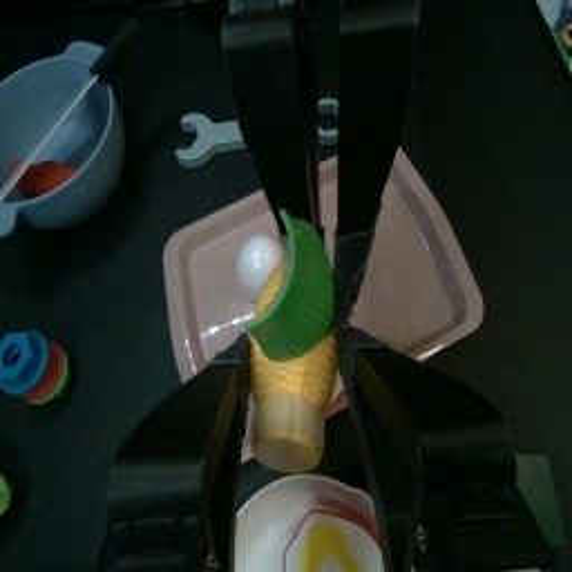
nearest pick (the pink tray near [425, 271], the white wrench near [213, 141]) ... The pink tray
estimated depth of the pale cob near [291, 405] ... 111 millimetres
the white egg near [262, 267] camera distance ... 237 millimetres
sensor-to-bowl near [59, 146] distance ... 293 millimetres
